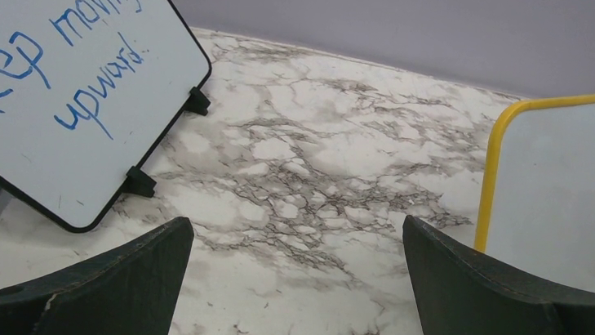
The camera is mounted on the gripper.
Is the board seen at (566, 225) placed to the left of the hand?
No.

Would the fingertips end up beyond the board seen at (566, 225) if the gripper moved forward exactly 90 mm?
Yes.

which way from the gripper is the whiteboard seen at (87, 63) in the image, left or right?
left

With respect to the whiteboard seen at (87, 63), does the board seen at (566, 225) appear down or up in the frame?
down

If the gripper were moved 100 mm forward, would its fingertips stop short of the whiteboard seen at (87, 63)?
Yes.

